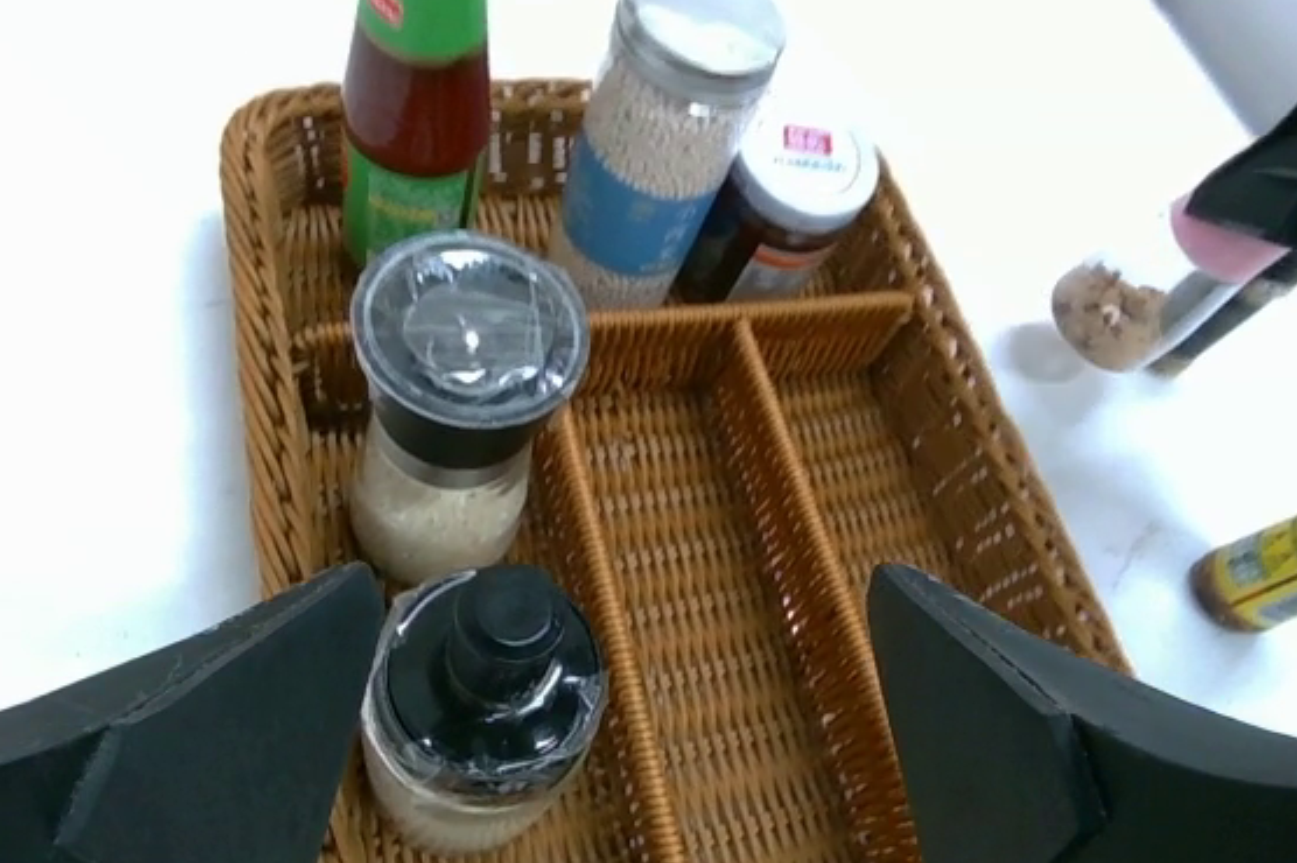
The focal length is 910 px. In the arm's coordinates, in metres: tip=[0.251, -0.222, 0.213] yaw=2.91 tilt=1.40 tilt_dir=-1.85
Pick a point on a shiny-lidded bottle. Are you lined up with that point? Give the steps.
Shiny-lidded bottle: at (486, 698)
Spot straight below the gripper: (537, 711)
Error right in the picture ≈ -0.012 m
Error up in the picture ≈ 0.000 m
Picture right, in the arm's axes = (cos(yaw), sin(yaw)) = (cos(2.91), sin(2.91)) = (-0.973, 0.230)
Picture up, in the arm's axes = (-sin(yaw), cos(yaw)) = (-0.230, -0.973)
Move = error right × picture right + error up × picture up = -0.012 × (-0.973, 0.230) + 0.000 × (-0.230, -0.973) = (0.012, -0.003) m
New position = tip + move = (0.251, -0.222) + (0.012, -0.003) = (0.263, -0.225) m
Length of the move = √(0.012² + (-0.003)²) = 0.012 m
Lined up (within 0.02 m)? 0.012 < 0.02, so yes
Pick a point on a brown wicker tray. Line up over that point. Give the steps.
Brown wicker tray: at (740, 458)
Spot straight below the gripper: (537, 711)
Error right in the picture ≈ 0.095 m
Error up in the picture ≈ 0.139 m
Picture right, in the arm's axes = (cos(yaw), sin(yaw)) = (cos(2.91), sin(2.91)) = (-0.973, 0.230)
Picture up, in the arm's axes = (-sin(yaw), cos(yaw)) = (-0.230, -0.973)
Move = error right × picture right + error up × picture up = 0.095 × (-0.973, 0.230) + 0.139 × (-0.230, -0.973) = (-0.124, -0.113) m
New position = tip + move = (0.251, -0.222) + (-0.124, -0.113) = (0.127, -0.335) m
Length of the move = √((-0.124)² + (-0.113)²) = 0.168 m
Lined up to begin with (within 0.02 m)? 0.168 ≥ 0.02, so no
